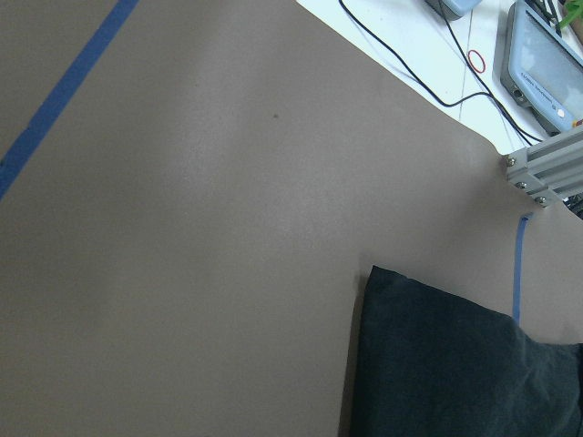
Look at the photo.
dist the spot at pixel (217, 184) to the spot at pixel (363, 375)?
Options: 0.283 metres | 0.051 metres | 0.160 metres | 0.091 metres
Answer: 0.160 metres
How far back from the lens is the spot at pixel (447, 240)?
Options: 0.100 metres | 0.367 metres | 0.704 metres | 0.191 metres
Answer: 0.367 metres
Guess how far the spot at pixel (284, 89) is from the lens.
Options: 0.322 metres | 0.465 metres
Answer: 0.322 metres
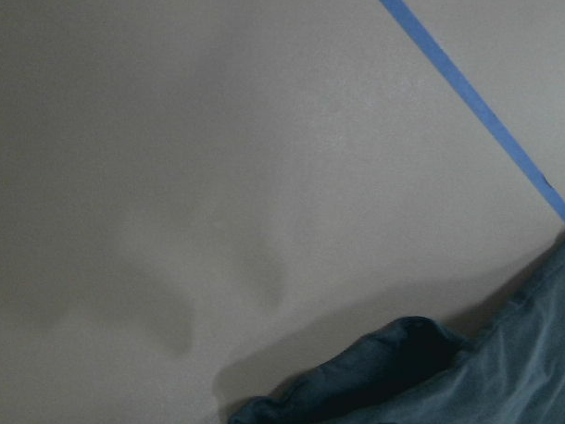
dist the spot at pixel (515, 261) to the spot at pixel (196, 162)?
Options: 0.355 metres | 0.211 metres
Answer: 0.211 metres
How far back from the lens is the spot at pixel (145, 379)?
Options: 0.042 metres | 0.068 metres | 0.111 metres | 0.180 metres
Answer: 0.180 metres
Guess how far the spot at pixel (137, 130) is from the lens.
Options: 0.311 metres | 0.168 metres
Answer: 0.168 metres
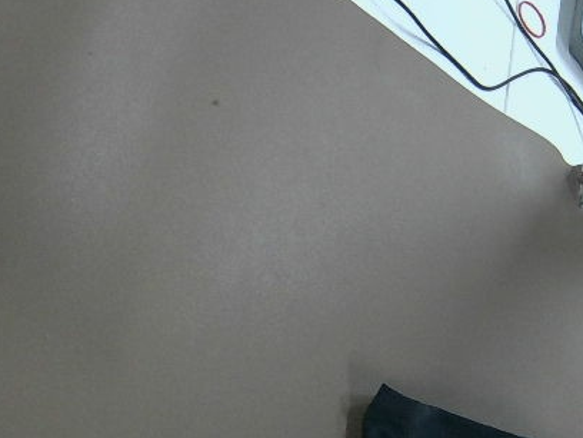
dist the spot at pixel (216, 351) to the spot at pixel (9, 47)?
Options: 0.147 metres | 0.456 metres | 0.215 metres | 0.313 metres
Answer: 0.147 metres
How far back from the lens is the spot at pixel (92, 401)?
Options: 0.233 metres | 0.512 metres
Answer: 0.233 metres
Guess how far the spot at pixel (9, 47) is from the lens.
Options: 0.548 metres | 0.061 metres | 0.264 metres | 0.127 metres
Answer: 0.264 metres
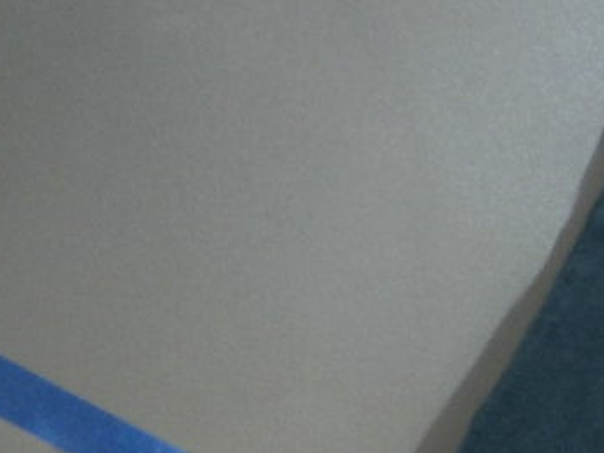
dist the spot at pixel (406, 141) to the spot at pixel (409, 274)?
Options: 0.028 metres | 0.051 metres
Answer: 0.028 metres
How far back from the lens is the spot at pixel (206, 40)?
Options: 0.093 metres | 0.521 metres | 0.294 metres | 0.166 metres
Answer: 0.166 metres
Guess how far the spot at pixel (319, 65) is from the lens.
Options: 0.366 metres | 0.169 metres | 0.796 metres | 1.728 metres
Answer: 0.169 metres
